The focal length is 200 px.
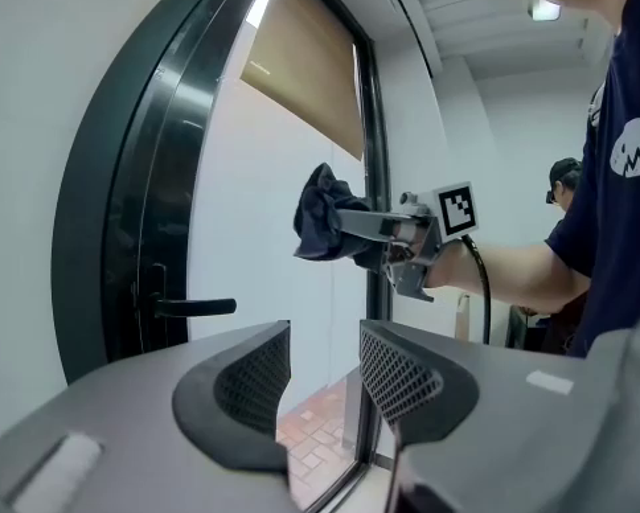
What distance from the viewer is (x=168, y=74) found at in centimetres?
19.8

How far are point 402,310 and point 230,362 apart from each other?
0.924 m

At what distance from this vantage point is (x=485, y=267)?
0.775 feet

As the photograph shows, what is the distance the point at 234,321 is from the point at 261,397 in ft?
1.082

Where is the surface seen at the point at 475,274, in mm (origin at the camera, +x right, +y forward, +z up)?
(221, 244, -31)

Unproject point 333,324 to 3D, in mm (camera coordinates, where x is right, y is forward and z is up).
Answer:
(45, 641, -223)

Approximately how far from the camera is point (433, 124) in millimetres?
748

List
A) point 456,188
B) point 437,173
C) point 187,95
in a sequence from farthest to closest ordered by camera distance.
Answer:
point 437,173
point 187,95
point 456,188

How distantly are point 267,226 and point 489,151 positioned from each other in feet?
4.747

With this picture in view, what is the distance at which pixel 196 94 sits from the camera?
0.257m

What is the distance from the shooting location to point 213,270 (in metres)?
0.346

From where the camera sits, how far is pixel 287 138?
18.20 inches

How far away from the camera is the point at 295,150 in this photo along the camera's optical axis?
48.6 centimetres

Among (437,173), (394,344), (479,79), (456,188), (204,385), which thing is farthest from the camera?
(479,79)

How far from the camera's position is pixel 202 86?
26.4 centimetres

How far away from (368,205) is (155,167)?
314mm

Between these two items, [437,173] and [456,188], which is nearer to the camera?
[456,188]

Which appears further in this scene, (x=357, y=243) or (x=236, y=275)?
(x=236, y=275)

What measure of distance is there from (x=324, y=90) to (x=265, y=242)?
553 millimetres

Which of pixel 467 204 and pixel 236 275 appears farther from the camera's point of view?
pixel 236 275

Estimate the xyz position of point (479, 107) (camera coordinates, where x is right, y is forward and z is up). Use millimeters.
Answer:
(1119, 928, 997)

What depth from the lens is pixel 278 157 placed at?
1.462 ft

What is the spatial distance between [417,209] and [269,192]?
1.069ft
